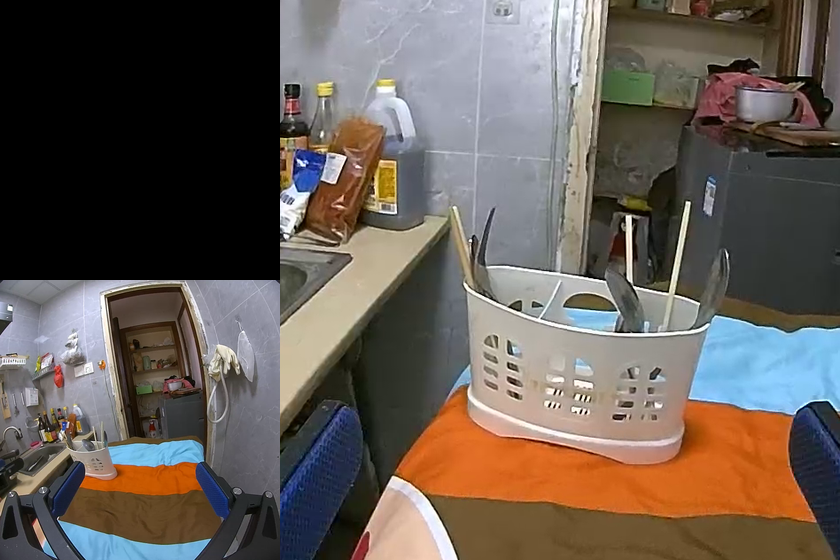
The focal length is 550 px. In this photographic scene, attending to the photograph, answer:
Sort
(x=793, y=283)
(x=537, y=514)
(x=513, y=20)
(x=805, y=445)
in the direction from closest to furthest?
(x=805, y=445)
(x=537, y=514)
(x=513, y=20)
(x=793, y=283)

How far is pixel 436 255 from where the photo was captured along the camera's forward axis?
103.2 centimetres

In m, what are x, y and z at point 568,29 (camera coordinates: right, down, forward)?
(0.013, -0.429, 0.865)

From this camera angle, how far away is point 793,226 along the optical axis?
134.8cm

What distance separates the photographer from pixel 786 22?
1907 mm

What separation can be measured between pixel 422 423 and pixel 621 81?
1435 millimetres

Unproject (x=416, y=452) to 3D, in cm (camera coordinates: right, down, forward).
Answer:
(-12.1, 14.6, 43.3)

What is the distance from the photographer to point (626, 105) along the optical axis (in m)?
2.005

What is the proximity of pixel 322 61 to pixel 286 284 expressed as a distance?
437 millimetres

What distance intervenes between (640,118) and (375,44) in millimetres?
1396

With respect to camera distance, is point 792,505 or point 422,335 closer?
point 792,505

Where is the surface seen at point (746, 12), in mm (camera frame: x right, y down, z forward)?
(777, -1108, 1984)

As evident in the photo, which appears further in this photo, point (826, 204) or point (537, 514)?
point (826, 204)

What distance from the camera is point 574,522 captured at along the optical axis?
36.3 cm

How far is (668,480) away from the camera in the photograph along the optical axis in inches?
16.21

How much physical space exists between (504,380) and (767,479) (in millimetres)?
234

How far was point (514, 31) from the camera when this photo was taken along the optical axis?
86.9 cm

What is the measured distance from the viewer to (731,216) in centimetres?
133.2

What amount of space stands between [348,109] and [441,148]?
0.200 metres

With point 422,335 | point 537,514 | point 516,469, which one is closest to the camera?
point 537,514

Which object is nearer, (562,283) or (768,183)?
(562,283)

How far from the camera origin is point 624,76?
1954 mm

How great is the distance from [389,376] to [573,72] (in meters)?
0.735
